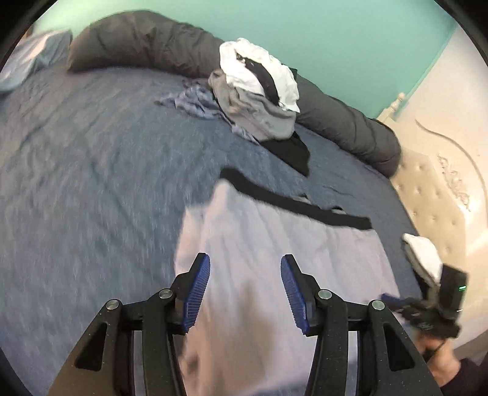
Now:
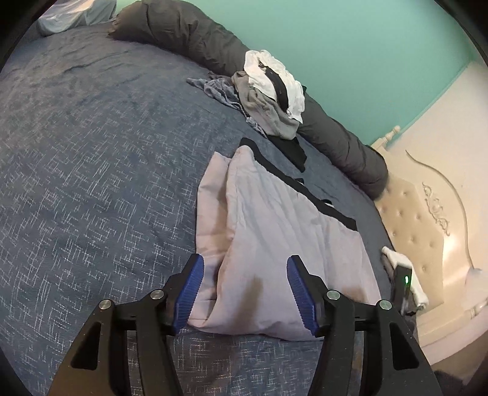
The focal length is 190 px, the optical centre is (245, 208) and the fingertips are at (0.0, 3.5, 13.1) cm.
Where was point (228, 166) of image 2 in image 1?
[204, 223]
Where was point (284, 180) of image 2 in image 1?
[281, 204]
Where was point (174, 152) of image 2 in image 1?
[142, 221]
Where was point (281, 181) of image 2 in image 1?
[277, 209]
